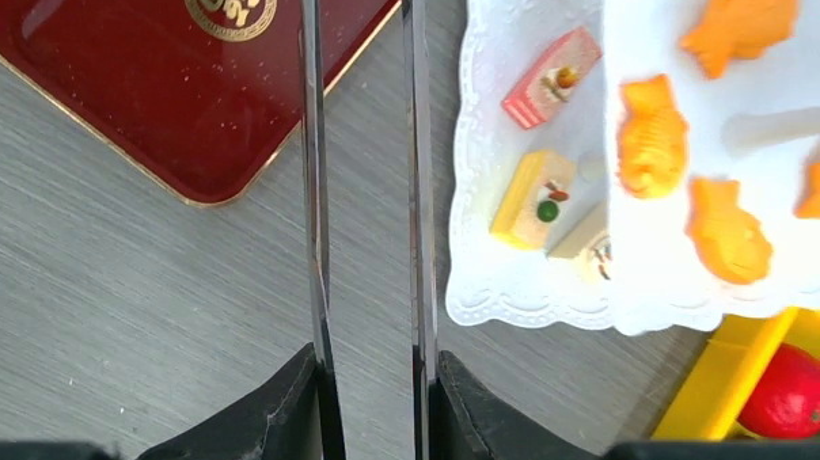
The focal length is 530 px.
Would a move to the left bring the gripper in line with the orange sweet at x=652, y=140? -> No.
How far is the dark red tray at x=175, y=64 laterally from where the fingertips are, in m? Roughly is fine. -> 0.13 m to the left.
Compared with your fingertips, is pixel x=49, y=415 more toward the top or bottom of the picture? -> Bottom.
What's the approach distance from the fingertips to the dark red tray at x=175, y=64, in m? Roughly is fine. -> About 0.23 m.
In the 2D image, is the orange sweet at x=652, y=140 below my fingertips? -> No.
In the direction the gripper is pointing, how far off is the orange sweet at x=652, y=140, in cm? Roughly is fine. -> About 14 cm.
